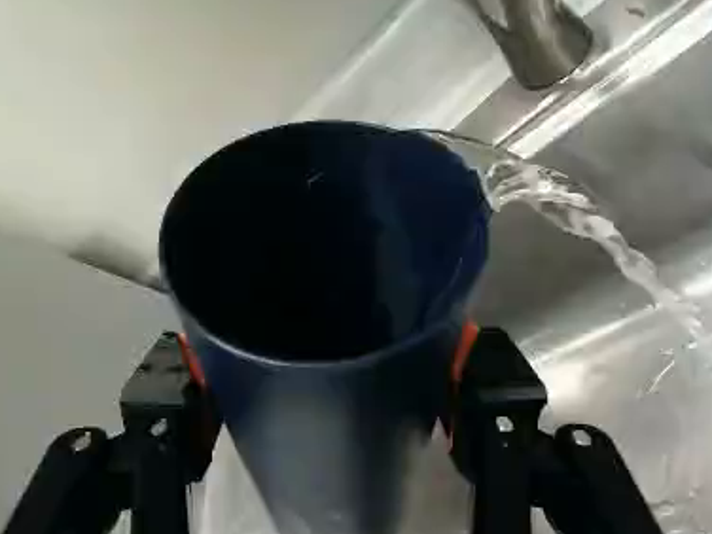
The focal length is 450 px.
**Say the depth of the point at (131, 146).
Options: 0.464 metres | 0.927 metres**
0.464 metres

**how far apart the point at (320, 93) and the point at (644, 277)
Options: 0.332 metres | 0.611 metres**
0.332 metres

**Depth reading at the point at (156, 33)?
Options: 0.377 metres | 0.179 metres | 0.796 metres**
0.377 metres

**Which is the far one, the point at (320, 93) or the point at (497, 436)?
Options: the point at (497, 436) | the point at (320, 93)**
the point at (320, 93)

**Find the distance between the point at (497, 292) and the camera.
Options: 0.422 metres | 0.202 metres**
0.422 metres

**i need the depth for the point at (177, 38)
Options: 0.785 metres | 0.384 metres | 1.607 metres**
0.384 metres

